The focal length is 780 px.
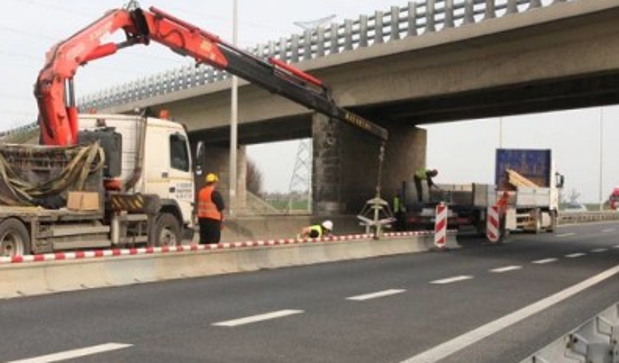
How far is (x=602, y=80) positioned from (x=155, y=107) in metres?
22.4

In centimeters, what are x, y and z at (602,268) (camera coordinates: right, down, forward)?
(639, 190, 1717)

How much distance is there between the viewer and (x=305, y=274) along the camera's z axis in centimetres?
1451

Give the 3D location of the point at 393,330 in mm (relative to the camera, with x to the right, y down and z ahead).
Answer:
(894, 1597, 8311)

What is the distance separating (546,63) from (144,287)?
14.8 m

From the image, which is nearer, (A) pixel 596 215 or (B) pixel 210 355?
(B) pixel 210 355

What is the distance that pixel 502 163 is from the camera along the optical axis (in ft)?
123

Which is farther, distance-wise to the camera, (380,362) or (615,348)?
(380,362)

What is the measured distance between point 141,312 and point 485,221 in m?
21.0

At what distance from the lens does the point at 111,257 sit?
1210cm

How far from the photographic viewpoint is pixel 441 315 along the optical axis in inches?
376

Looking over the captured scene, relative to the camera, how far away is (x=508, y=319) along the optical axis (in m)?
9.33

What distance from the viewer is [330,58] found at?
28.4 m

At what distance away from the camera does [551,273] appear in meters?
15.7

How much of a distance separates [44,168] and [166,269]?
3.44m

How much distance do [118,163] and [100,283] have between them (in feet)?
15.2

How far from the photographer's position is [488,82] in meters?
23.9

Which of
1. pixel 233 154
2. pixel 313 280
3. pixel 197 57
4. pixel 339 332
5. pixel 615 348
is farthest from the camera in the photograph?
pixel 233 154

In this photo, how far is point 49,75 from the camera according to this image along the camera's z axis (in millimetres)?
14827

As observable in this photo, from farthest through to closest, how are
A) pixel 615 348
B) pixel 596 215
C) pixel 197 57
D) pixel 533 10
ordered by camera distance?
pixel 596 215
pixel 533 10
pixel 197 57
pixel 615 348

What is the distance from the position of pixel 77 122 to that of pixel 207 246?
3.80m

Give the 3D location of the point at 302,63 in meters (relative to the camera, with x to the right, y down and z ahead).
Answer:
(-0.27, -4.47, 29.74)

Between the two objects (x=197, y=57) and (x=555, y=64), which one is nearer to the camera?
(x=197, y=57)
